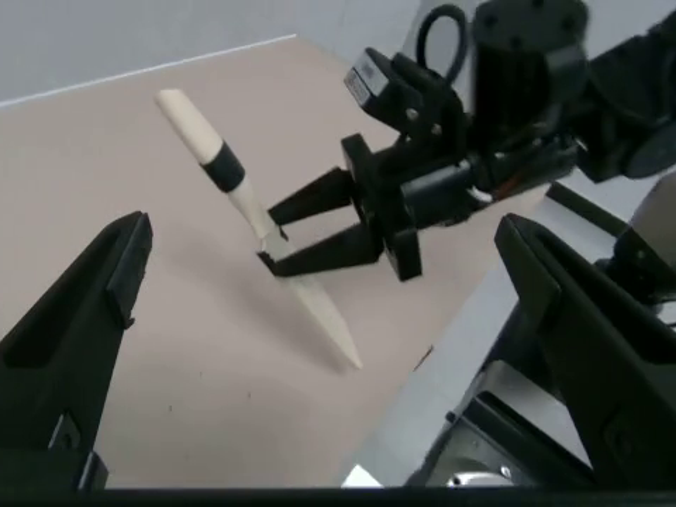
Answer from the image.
<question>Tell me if pixel (227, 38) is nearer to the camera than 100 centimeters.</question>
<answer>Yes</answer>
<question>How far back from the lens is pixel (365, 441)?</question>
<answer>40.6 centimeters</answer>
<question>Estimate the distance from the camera to pixel (111, 289).</question>
<answer>9.7 centimeters</answer>
<question>what is distance between pixel (111, 289) and pixel (154, 303)</question>
<answer>35.3 centimeters</answer>
<question>depth check: pixel (52, 100) vs pixel (383, 410), which is farther</question>
<answer>Pixel (52, 100)</answer>
<question>Measure how far pixel (52, 100) and pixel (227, 38) are from each other.</question>
<answer>34.5 centimeters</answer>
<question>How far from the camera would you say pixel (100, 42) is?</question>
<answer>61.3 centimeters</answer>
<question>how far away is pixel (100, 42) from pixel (365, 441)</question>
<answer>61.0 centimeters</answer>
